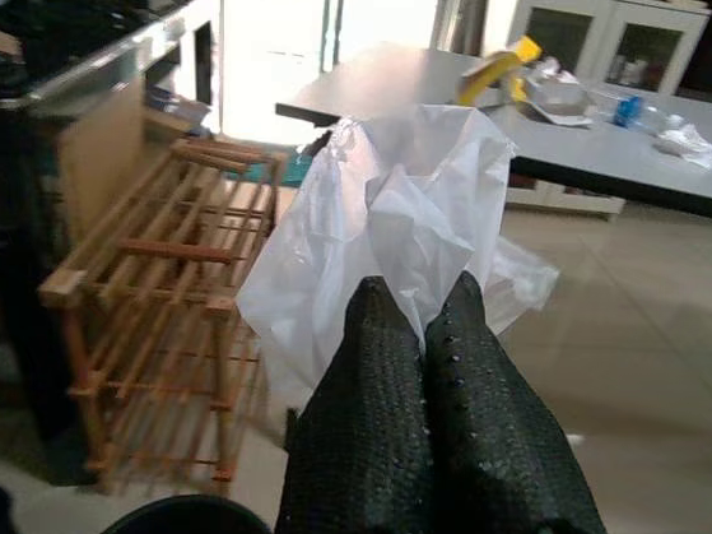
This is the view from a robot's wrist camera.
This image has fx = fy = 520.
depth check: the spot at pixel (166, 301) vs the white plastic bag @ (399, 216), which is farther spot at pixel (166, 301)
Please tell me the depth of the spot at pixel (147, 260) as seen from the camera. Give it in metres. 0.737
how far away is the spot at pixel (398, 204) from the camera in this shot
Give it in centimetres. 8.9
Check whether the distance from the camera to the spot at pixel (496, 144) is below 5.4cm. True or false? false
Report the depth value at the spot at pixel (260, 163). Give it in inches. 41.0
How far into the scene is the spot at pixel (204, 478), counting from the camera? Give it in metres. 0.925
